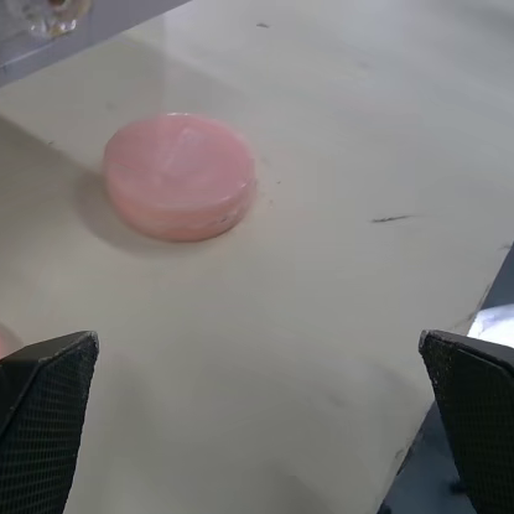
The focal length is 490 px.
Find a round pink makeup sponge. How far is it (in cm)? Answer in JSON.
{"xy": [180, 170], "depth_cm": 18.0}
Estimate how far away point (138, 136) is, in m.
0.187
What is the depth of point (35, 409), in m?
0.070
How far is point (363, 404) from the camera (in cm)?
13.1
